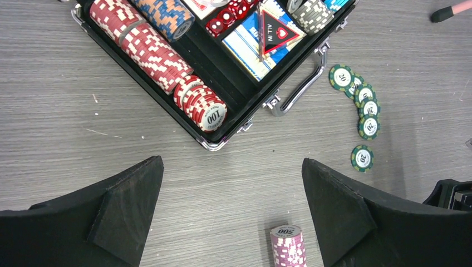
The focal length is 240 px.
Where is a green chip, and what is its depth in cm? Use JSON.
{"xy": [363, 154], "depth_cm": 35.7}
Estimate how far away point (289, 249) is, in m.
0.280
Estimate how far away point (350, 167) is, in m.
0.353
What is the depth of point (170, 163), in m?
0.286
